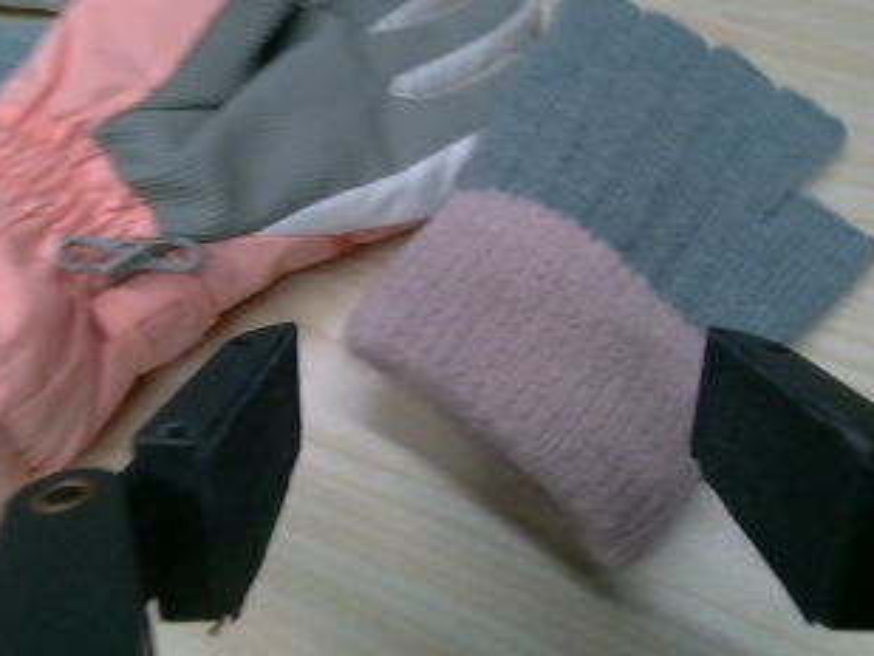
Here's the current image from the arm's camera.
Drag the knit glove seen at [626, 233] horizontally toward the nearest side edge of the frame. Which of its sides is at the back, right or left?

Left

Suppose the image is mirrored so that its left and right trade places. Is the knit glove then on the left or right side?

Left

